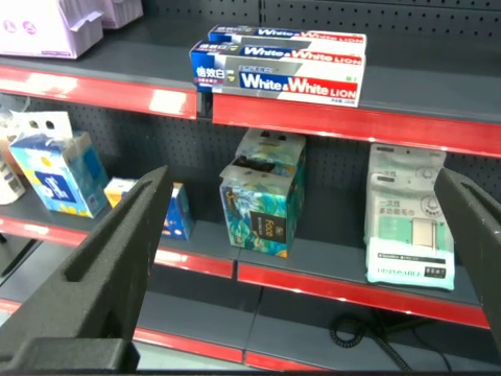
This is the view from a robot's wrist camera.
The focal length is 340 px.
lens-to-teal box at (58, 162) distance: 700 mm.
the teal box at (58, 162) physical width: 161 mm.
